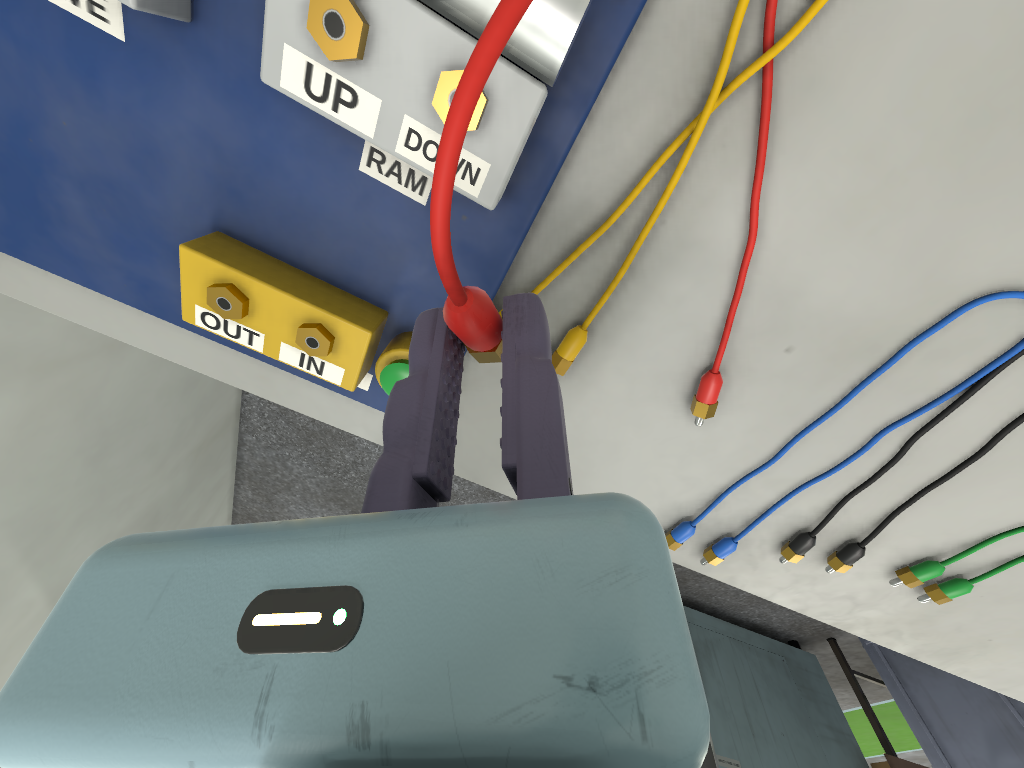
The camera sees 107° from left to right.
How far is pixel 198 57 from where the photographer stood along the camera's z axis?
0.177m

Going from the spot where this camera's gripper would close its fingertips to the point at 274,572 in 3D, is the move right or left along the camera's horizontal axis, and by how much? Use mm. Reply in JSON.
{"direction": "left", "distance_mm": 35}

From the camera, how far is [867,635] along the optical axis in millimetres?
452

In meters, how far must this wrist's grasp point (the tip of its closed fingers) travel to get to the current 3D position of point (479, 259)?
0.117

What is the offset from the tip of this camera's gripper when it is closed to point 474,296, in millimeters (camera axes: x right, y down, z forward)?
(-8, -1, -23)

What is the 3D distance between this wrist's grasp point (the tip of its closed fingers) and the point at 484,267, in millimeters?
118

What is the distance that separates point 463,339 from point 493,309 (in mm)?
12

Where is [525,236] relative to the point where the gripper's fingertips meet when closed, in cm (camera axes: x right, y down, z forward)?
(0.9, -6.2, 9.6)

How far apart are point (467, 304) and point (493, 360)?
0.032 meters

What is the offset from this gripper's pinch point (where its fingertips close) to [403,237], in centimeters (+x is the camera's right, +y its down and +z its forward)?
(-6.1, -6.3, 10.0)

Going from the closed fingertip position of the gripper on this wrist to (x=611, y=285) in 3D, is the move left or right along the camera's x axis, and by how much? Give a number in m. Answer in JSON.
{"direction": "right", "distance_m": 0.061}

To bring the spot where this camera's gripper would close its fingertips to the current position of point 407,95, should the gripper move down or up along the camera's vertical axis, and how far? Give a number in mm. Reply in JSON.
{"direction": "up", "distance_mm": 97}

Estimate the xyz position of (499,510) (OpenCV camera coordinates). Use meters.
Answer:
(-0.002, 0.020, 0.059)

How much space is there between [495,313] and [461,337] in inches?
0.45

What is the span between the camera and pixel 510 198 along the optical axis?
0.200 meters

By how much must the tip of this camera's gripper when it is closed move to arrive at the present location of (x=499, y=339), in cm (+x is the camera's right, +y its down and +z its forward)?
(-0.2, 0.8, -0.4)

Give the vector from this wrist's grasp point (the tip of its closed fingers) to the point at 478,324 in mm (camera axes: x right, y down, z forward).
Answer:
(-7, 6, -20)

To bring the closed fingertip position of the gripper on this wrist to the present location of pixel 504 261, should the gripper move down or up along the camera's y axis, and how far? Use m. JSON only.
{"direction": "up", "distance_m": 0.050}

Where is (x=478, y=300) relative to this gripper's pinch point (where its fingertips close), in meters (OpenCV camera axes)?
(-0.007, 0.000, -0.022)

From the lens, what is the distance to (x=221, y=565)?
61 mm
